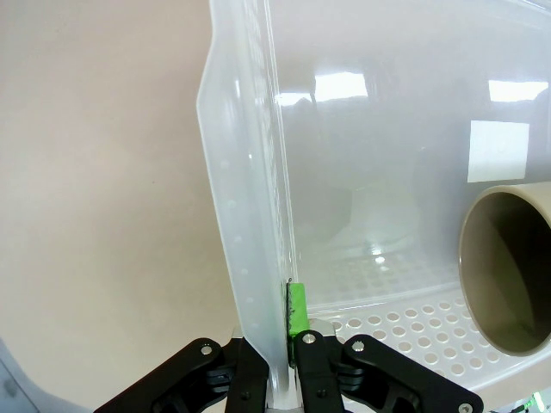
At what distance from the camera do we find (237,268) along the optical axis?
86 mm

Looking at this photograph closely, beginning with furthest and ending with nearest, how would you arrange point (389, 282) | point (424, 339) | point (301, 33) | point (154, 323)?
point (154, 323), point (389, 282), point (424, 339), point (301, 33)

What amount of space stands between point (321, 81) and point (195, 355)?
0.489 ft

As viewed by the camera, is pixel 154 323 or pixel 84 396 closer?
pixel 154 323

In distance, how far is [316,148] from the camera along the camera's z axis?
17.9 centimetres

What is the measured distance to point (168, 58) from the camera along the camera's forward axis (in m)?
0.167

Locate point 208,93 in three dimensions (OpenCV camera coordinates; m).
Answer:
(-0.016, -0.028, 0.070)

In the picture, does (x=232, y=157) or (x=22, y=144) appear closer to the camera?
(x=232, y=157)

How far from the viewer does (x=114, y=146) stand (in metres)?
0.193

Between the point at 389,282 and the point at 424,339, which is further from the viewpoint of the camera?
the point at 389,282

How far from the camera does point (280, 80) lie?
168 millimetres

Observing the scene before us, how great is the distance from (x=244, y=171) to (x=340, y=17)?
5.11 inches

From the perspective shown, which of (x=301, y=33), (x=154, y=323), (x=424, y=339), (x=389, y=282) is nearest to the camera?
(x=301, y=33)

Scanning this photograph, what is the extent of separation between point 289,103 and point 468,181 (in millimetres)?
130

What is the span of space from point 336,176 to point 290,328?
0.344 ft

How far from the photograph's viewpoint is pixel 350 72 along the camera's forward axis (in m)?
0.161

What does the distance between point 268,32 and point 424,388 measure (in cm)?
17.8

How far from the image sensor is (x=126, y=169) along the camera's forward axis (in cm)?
19.8

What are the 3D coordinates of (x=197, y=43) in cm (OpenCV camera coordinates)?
(-4.6, -9.9, 16.3)

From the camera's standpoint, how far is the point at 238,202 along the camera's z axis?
0.079 meters

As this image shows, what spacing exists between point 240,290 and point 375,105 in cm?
13.6

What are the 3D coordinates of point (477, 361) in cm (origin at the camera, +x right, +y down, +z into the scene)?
(13.3, 9.9, 15.8)

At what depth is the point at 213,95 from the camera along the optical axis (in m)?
0.070
